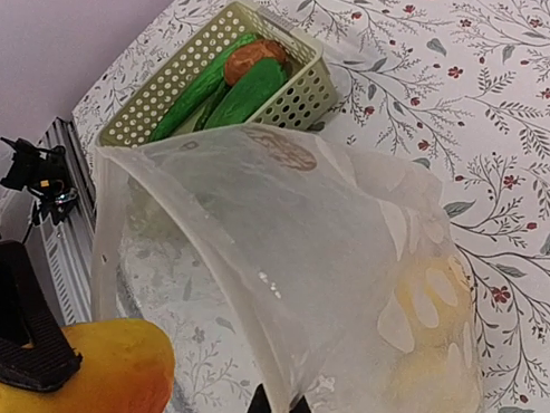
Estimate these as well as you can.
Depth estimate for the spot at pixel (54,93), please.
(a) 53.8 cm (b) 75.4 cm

b

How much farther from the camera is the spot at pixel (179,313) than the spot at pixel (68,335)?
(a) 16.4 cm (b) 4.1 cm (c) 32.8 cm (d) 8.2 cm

c

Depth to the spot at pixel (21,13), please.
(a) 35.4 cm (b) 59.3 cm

b

